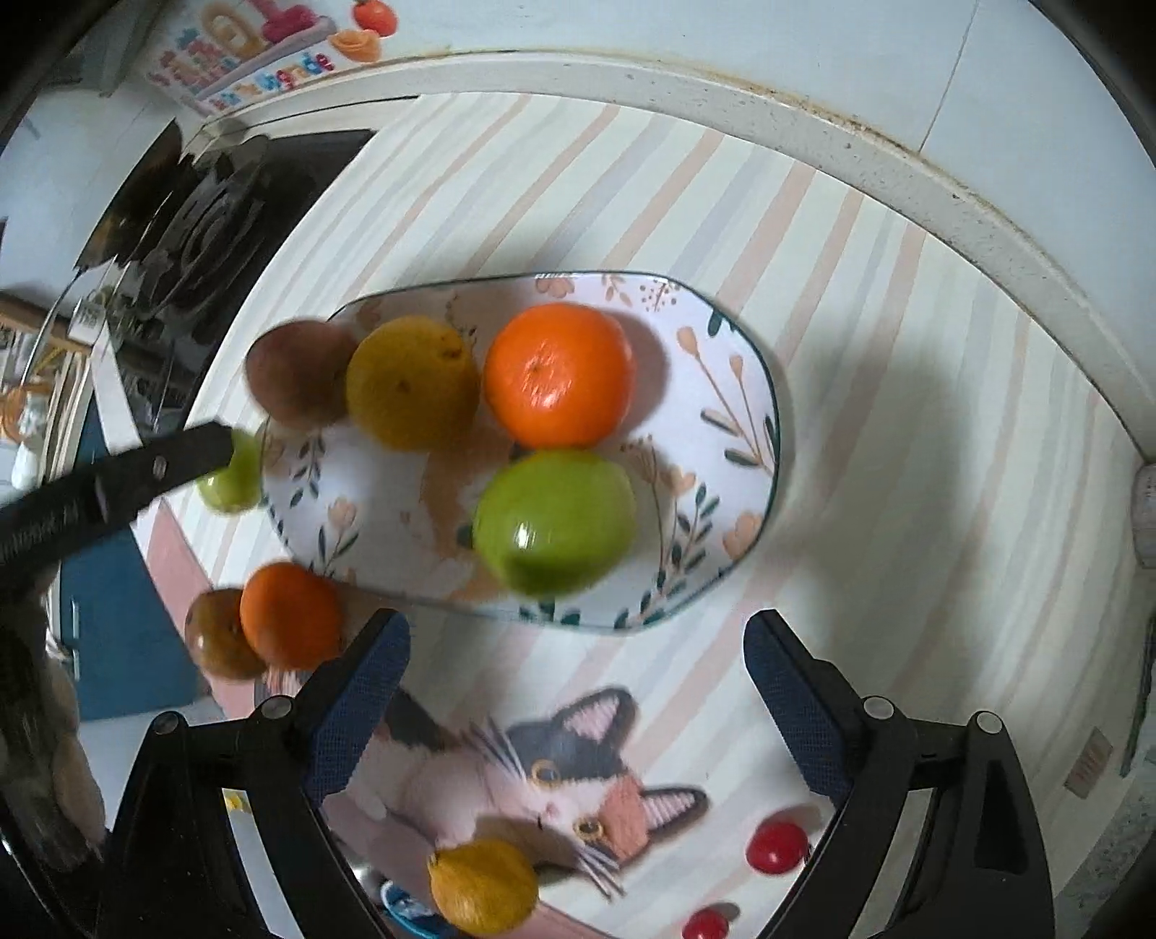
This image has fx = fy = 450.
[INFO] farther target (the green fruit, the cat-print mat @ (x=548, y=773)): The cat-print mat
[INFO] width of the green fruit: 6 cm
[INFO] range to the orange: 16 cm
